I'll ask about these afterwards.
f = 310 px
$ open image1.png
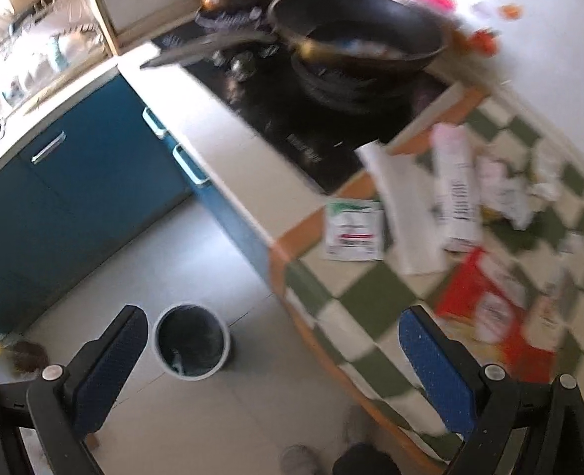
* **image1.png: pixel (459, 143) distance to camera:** 38.5 centimetres
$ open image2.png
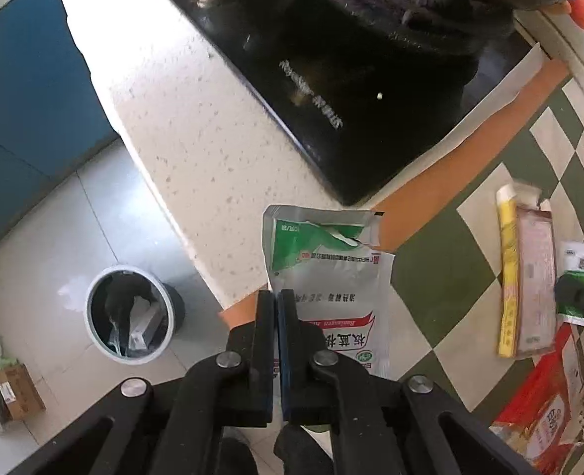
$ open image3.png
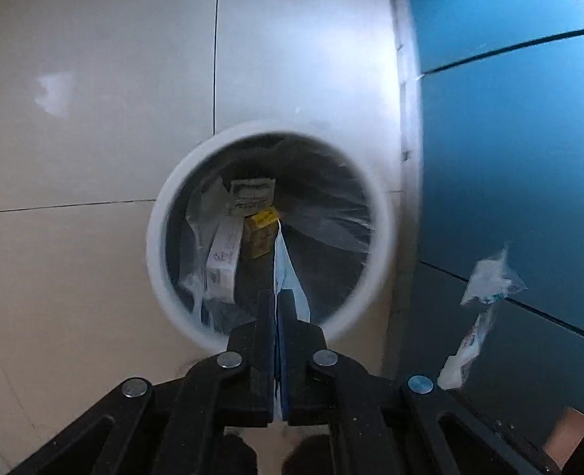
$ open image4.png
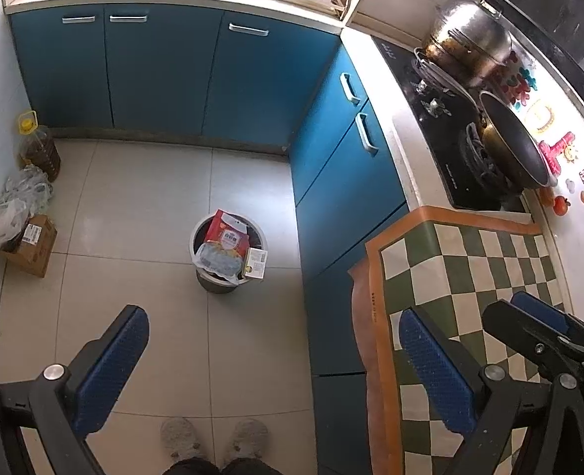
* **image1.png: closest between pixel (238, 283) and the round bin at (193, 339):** the round bin at (193, 339)
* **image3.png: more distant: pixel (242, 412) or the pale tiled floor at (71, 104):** the pale tiled floor at (71, 104)
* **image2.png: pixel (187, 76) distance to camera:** 18.0 centimetres
